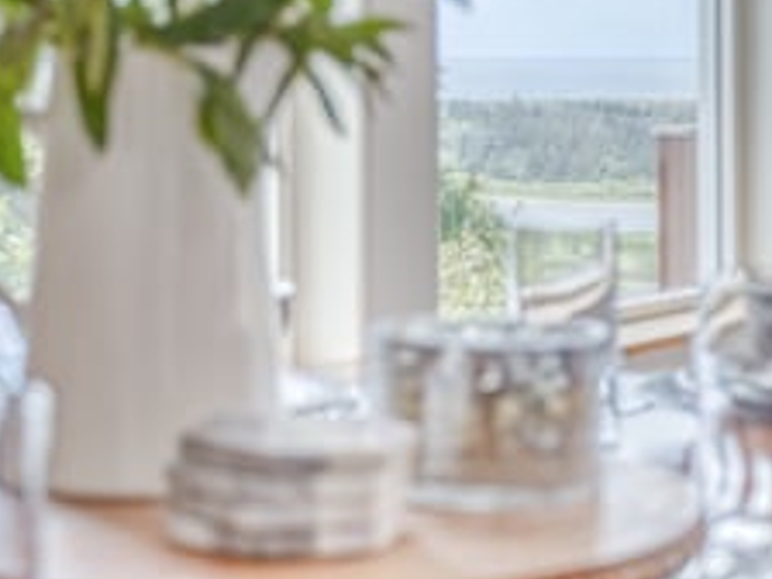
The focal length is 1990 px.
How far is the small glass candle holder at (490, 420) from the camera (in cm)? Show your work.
Opposite edges: (371, 366), (608, 366)
True size ~ 12.2 cm
Apparent size = 608 - 371 = 237 px
Depth = focal length * true size / apparent size = 1990 * 12.2 / 237 = 102.4 cm
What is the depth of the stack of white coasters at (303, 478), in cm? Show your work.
Opposite edges: (166, 482), (410, 490)
True size ~ 11.4 cm
Apparent size = sqrt((410 - 166)**2 + (490 - 482)**2) = 244 px
Depth = focal length * true size / apparent size = 1990 * 11.4 / 244 = 93.0 cm
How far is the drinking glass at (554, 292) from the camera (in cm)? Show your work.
Opposite edges: (599, 217), (599, 440)
True size ~ 15.1 cm
Apparent size = 440 - 217 = 223 px
Depth = focal length * true size / apparent size = 1990 * 15.1 / 223 = 134.7 cm
